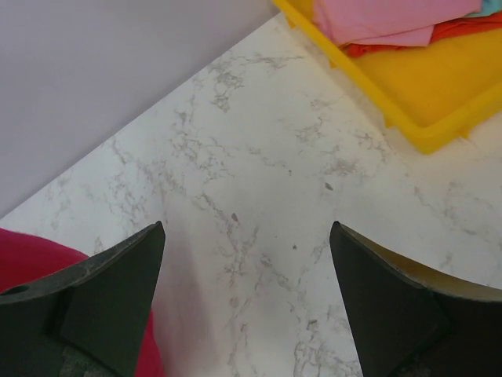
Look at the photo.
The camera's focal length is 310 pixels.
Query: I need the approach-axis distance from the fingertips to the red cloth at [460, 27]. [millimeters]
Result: Around 276 mm
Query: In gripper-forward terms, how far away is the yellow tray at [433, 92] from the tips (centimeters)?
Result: Around 21.8 cm
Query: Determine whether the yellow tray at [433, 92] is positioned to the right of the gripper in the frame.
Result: Yes
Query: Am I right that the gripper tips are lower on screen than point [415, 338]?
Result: No
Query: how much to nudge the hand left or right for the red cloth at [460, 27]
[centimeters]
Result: Right by 24.0 cm
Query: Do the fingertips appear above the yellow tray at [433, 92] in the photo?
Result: No
